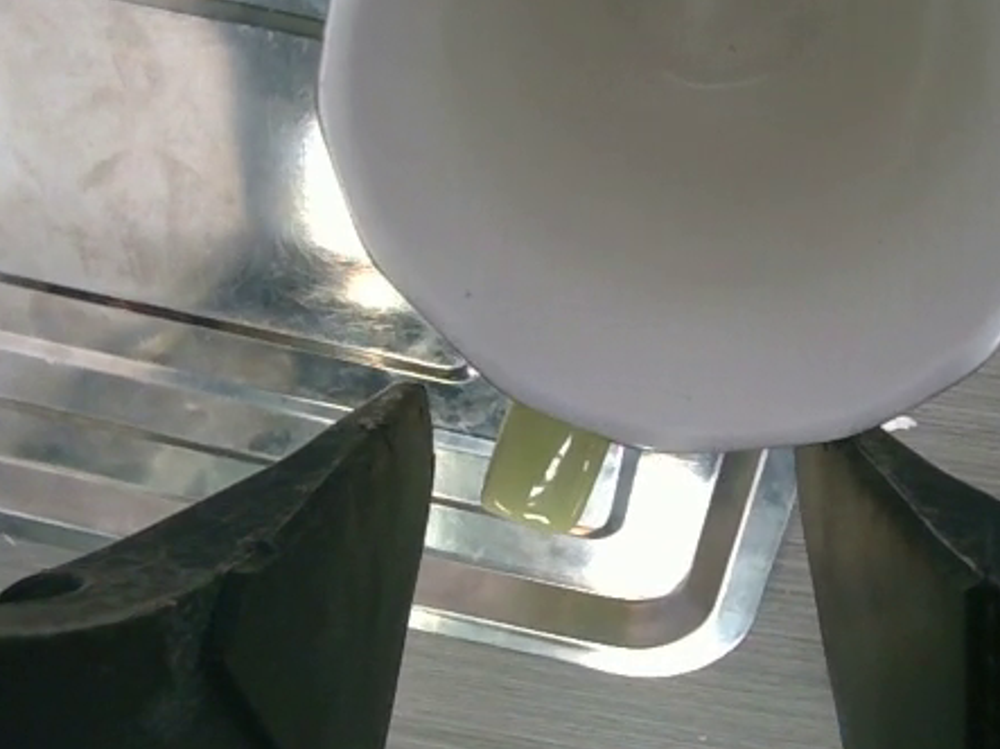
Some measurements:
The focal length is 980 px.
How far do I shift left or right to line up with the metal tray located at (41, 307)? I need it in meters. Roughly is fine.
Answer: 0.16 to the left
